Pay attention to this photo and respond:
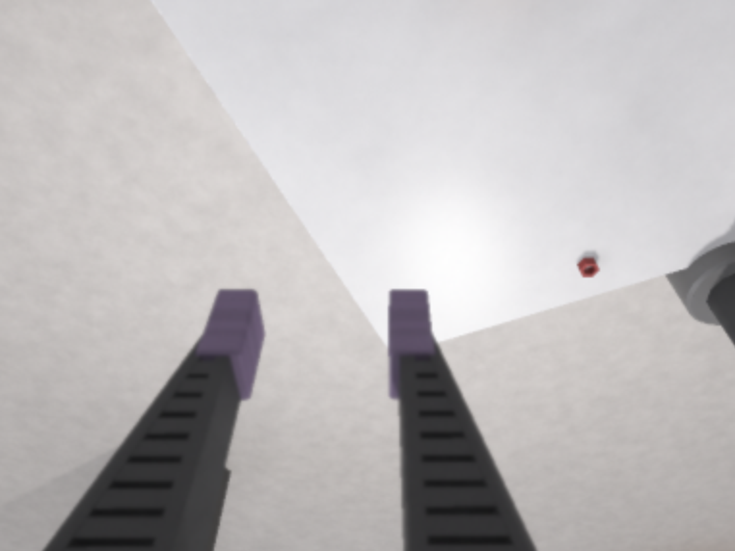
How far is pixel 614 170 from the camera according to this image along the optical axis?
40.7cm

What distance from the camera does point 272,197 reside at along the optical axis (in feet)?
4.347

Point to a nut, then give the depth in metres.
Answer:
[585, 268], 0.476 metres

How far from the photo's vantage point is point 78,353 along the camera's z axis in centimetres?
173.6

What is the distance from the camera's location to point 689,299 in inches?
18.67

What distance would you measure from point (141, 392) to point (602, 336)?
1.525 metres

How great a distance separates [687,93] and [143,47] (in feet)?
3.436

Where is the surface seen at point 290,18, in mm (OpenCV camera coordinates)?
(-50, -166, 335)

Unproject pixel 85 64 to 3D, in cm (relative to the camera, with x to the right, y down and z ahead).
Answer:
(-58.7, -44.1, 110.6)

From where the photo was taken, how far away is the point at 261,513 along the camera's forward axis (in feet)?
8.092

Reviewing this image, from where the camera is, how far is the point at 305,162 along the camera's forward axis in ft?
1.334

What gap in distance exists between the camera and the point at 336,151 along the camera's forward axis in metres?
0.399

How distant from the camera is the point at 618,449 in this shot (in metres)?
2.101

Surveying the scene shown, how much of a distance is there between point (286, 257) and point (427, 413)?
4.510 feet

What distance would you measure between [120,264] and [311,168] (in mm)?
1244
